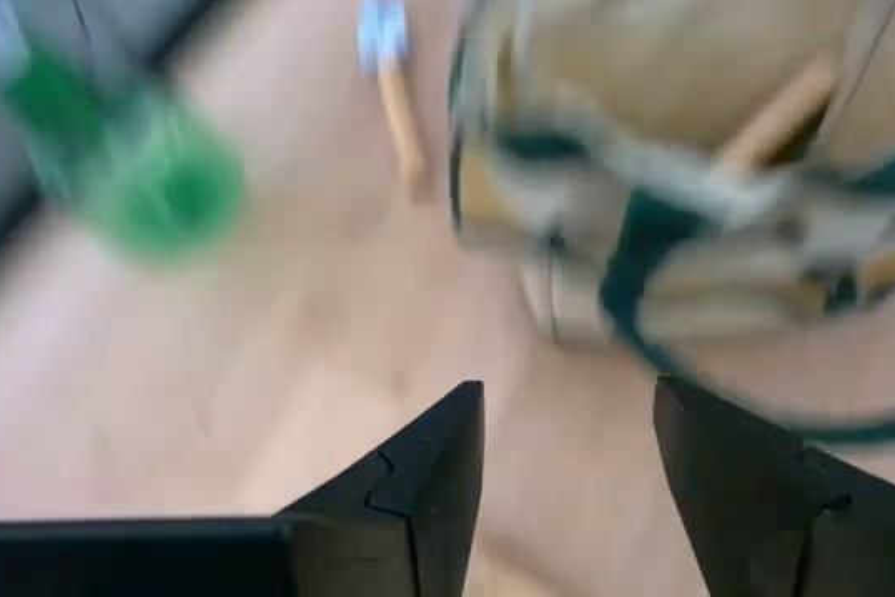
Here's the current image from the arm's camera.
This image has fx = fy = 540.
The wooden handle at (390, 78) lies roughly 28 centimeters from the fingertips.
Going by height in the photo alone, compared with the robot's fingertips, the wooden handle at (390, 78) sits higher.
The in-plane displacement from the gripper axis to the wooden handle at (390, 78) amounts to 9 centimeters left and 7 centimeters up.
